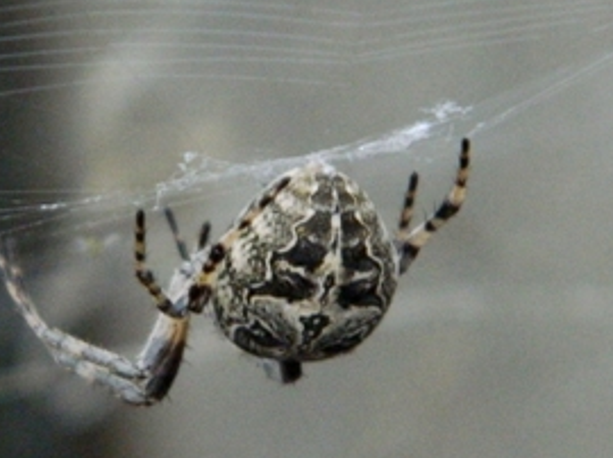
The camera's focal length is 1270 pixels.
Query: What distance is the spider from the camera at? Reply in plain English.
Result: Estimated at 0.066 m.
